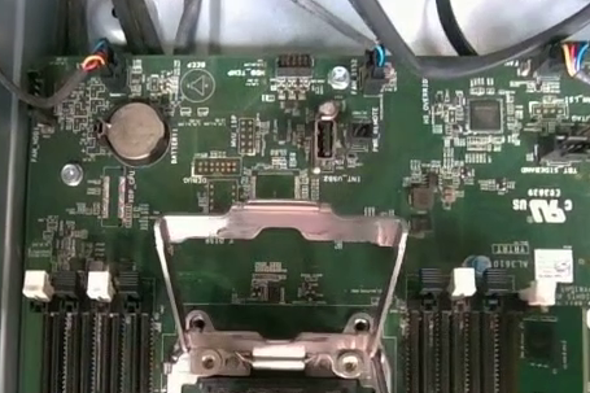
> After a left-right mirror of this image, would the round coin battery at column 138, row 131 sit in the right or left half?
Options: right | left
right
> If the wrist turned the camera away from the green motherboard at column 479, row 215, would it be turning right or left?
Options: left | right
left
